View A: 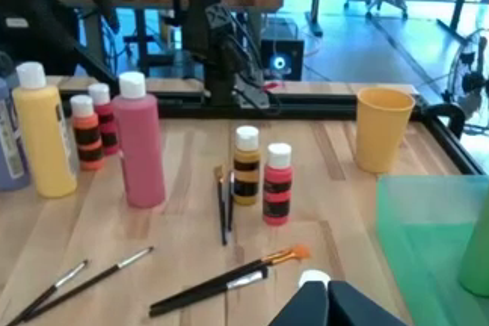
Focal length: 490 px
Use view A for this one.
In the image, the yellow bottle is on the left.
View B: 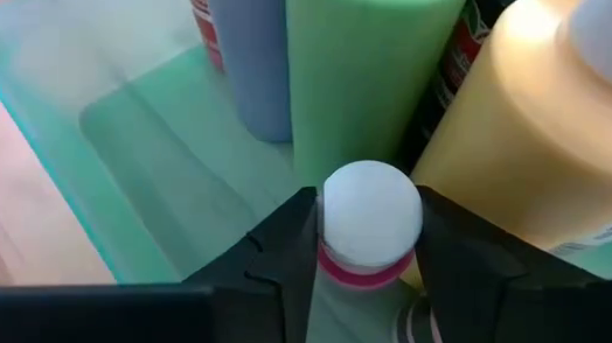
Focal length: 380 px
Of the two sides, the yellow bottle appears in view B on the right.
